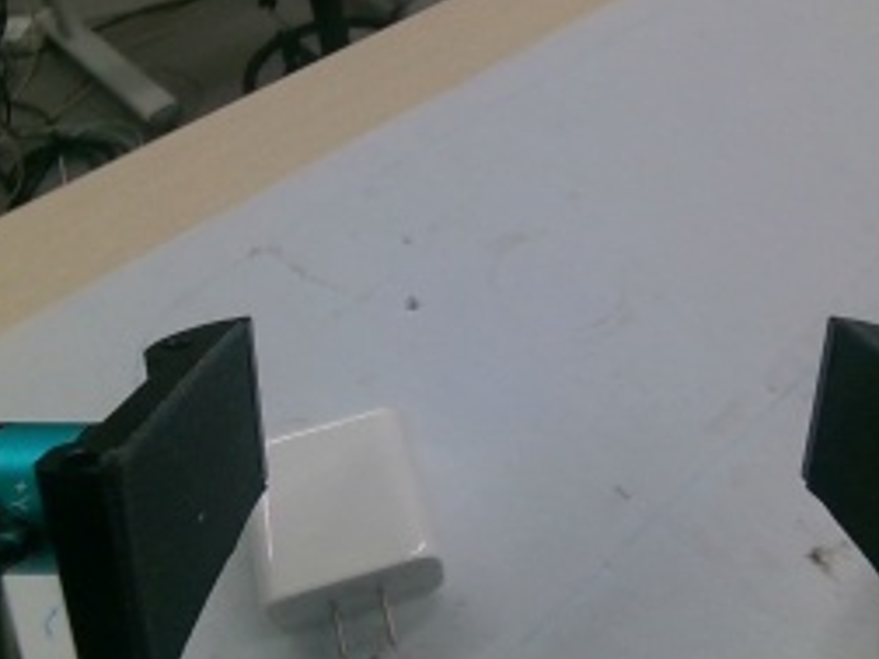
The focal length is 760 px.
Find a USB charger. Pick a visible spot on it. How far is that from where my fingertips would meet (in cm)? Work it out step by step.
Where the fingertips would meet: pixel (532, 406), depth: about 11.4 cm
USB charger: pixel (350, 521), depth: about 19.6 cm
Ahead = object depth - fingertip depth = 19.6 - 11.4 = 8.2 cm
Right of the fingertips: about -4.0 cm
Down from the fingertips: about 3.5 cm
Total distance = sqrt(ahead^2 + right^2 + down^2) = sqrt(8.2^2 + (-4.0)^2 + 3.5^2) = 9.8 cm
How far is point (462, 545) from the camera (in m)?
0.220
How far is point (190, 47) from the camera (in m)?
1.591
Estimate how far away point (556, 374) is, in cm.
25.5
